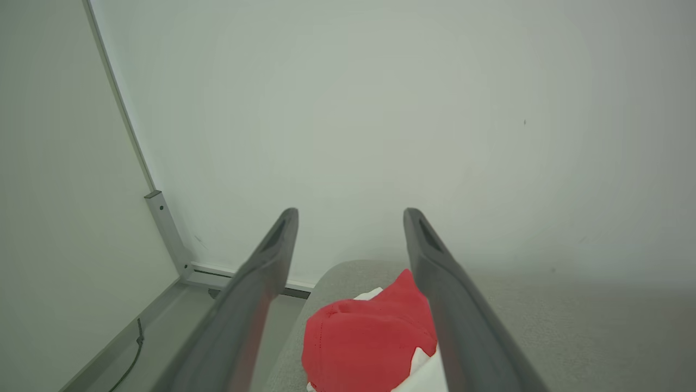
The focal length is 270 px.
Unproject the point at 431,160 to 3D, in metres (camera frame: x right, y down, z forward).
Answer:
(0.171, -0.055, 0.527)

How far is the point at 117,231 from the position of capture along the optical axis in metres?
0.617

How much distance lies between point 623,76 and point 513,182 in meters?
0.229

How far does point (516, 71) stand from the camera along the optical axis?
0.426 m

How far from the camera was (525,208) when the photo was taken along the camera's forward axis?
1.708 ft

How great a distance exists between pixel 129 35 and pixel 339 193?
57.8 centimetres

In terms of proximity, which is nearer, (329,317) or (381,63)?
(329,317)

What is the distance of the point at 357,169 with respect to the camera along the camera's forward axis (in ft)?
1.892

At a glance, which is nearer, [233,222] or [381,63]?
[381,63]

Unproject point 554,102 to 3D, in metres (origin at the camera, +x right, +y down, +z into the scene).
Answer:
(0.349, -0.143, 0.431)

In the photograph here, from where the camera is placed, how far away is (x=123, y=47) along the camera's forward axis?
0.576 meters

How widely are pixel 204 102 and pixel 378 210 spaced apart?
46.1cm

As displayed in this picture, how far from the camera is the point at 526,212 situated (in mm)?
523

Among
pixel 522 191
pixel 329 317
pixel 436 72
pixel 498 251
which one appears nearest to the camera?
pixel 329 317

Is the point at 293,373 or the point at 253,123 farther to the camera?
the point at 253,123

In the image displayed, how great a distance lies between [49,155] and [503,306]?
2.731ft

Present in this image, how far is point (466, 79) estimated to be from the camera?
0.450 metres

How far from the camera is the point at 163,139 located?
67.0 centimetres

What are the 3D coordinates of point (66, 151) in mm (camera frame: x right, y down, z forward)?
(-554, -74, 504)

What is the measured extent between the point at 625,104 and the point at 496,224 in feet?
0.956

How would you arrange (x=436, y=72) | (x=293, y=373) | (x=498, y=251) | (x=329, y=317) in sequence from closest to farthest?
(x=329, y=317), (x=293, y=373), (x=436, y=72), (x=498, y=251)

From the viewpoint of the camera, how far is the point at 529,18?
39.3 cm

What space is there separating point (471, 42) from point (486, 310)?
0.480 meters
